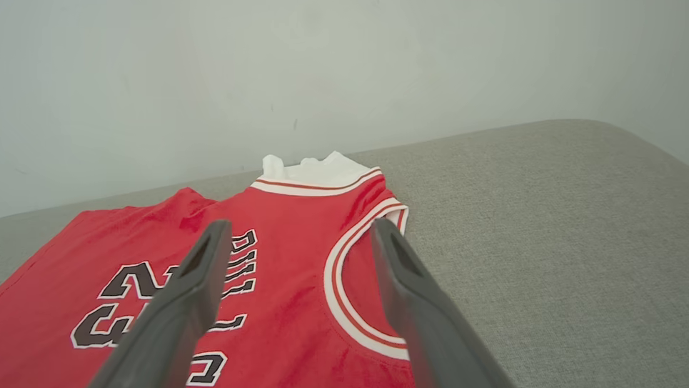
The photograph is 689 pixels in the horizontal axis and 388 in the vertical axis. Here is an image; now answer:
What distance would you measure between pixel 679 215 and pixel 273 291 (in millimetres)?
339

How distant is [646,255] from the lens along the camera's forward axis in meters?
0.27

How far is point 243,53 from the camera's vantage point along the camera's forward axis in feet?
1.76

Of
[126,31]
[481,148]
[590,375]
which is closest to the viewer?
[590,375]

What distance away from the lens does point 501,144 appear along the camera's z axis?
1.443 feet

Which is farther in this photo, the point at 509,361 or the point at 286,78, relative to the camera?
the point at 286,78

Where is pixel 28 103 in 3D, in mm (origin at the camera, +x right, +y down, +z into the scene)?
(-558, -161, 553)

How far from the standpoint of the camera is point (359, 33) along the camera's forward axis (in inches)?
20.93

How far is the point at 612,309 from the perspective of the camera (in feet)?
0.79

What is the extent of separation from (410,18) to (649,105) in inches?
17.37

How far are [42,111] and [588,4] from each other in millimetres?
901

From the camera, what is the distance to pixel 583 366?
0.707ft

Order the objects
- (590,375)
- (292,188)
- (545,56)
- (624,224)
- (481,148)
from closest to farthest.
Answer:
1. (590,375)
2. (624,224)
3. (292,188)
4. (481,148)
5. (545,56)

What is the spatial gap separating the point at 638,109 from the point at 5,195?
1.22m

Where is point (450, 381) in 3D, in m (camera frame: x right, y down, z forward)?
(0.019, 0.034, 0.066)

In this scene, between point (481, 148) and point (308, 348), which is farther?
point (481, 148)

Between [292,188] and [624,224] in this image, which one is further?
[292,188]

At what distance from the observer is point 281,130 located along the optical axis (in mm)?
612

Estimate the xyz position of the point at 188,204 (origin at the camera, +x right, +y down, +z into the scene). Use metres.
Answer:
(-0.169, 0.011, 0.366)

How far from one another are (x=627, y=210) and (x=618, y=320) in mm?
124

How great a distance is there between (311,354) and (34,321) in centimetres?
25.7

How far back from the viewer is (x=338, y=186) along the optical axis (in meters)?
0.38

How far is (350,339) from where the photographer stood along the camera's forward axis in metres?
0.24
